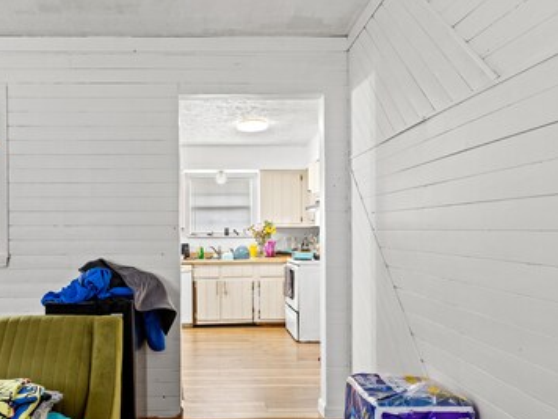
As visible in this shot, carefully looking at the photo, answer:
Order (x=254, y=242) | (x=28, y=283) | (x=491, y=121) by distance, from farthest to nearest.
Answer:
(x=254, y=242) > (x=28, y=283) > (x=491, y=121)

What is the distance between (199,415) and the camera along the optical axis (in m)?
3.33

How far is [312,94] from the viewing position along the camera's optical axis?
3.59 meters

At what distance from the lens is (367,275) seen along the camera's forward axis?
3081 millimetres

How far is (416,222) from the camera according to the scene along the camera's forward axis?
2.35 m

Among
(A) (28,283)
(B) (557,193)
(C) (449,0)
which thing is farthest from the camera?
(A) (28,283)

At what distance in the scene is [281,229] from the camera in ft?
23.9

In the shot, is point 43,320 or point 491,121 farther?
point 43,320

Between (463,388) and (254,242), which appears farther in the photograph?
(254,242)

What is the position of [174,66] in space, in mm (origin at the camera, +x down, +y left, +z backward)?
(-979, 732, -3451)

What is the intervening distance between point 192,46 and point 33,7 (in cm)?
103

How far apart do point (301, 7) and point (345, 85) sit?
68 cm

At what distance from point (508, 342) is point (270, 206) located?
219 inches

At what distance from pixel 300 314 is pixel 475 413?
391 centimetres

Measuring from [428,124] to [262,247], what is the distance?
497 cm

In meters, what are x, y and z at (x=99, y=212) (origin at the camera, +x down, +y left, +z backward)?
(0.02, 1.25, -3.32)

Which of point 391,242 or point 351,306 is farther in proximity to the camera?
point 351,306

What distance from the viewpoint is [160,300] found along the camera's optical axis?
3.13 meters

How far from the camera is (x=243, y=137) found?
6.70 meters

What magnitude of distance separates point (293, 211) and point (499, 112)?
18.1 feet

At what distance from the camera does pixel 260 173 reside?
713 centimetres

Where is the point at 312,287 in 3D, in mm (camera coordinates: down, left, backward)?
(897, -360, -5680)

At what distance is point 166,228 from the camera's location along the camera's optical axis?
3365mm
